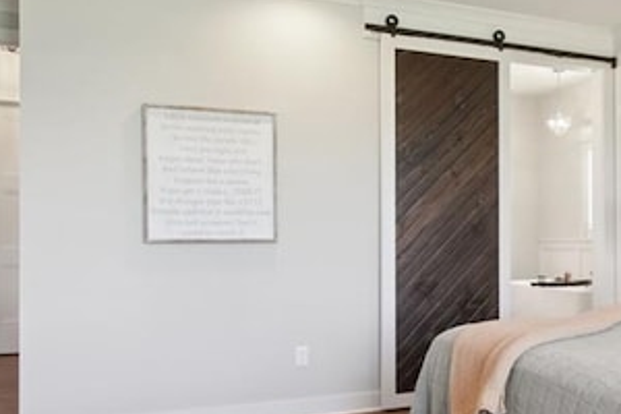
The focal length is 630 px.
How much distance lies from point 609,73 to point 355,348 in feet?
8.68

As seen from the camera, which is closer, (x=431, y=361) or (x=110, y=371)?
(x=431, y=361)

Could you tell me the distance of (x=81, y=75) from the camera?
140 inches

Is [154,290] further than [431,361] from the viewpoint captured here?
Yes

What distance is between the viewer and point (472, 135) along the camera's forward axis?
13.3ft

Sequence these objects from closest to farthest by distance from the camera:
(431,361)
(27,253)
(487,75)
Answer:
(431,361) < (27,253) < (487,75)

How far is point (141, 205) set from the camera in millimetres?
3595

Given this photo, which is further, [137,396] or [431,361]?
[137,396]

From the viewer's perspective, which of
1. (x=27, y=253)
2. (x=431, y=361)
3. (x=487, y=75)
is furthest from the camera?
(x=487, y=75)

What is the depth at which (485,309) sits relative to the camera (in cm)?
405

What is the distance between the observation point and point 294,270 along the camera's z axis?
12.3 ft

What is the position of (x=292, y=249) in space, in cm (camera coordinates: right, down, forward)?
(-8, 25, 377)

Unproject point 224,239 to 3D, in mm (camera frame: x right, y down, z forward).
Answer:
(-446, 184, 3646)

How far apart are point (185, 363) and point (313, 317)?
2.42 ft

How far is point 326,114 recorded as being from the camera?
12.6 ft

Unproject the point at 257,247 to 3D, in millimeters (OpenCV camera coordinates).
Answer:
(-275, 237, 3723)

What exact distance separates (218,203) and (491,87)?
6.38ft

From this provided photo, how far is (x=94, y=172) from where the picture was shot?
356cm

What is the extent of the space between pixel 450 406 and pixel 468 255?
1944mm

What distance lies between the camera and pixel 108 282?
11.7 feet

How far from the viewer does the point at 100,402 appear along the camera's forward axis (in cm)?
351

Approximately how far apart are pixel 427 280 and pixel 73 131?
215cm

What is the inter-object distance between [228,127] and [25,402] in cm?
173
